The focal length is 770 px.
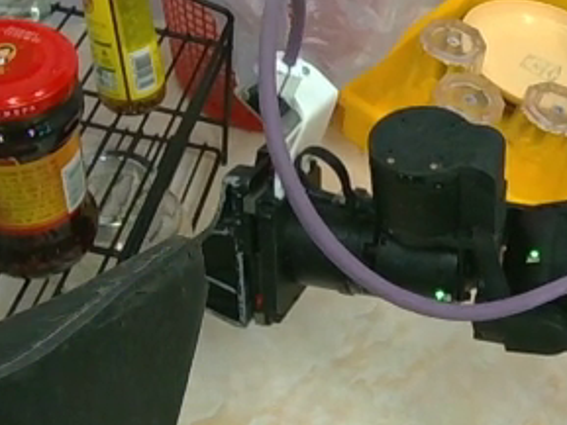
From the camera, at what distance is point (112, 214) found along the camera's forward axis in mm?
499

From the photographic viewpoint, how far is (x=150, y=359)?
0.422ft

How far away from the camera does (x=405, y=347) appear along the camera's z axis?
614 mm

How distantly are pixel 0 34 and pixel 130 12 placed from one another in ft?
0.378

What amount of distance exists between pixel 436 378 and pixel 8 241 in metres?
0.331

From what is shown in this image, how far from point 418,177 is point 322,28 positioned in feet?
0.781

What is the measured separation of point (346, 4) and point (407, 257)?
0.241 meters

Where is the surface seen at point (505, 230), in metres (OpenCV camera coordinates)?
(0.126, 0.010, 0.426)

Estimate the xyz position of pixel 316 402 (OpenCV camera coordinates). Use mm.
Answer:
(26, 139, 580)

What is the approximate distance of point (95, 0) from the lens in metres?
0.477

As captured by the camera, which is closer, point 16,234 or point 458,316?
point 458,316

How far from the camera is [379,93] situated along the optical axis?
30.03 inches

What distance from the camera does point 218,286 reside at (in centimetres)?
46.5

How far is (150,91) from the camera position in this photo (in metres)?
0.535

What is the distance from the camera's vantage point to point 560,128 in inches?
26.35

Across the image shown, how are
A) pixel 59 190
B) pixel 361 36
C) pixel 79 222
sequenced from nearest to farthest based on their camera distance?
pixel 59 190 < pixel 79 222 < pixel 361 36

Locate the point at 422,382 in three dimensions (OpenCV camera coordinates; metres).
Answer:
(0.109, 0.132, 0.596)

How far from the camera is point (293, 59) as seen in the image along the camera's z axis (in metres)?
0.443

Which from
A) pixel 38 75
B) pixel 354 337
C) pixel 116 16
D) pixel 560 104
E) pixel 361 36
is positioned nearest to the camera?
pixel 38 75

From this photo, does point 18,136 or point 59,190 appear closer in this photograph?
point 18,136

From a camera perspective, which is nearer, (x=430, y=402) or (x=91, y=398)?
(x=91, y=398)

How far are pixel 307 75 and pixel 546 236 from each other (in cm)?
16.4

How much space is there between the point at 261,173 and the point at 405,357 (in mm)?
238
